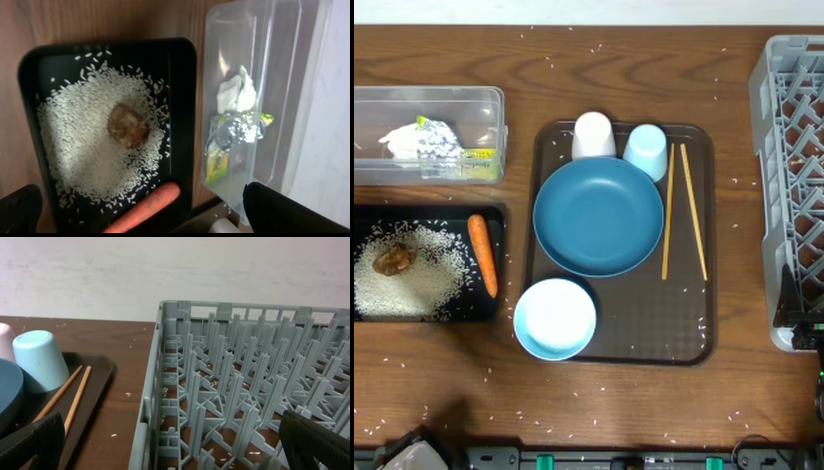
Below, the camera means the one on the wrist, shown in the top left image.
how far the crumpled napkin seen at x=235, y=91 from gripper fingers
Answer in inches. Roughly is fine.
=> 12 inches.
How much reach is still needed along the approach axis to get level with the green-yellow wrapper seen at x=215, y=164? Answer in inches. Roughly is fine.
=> 9 inches.
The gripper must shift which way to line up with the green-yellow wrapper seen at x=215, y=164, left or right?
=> Right.
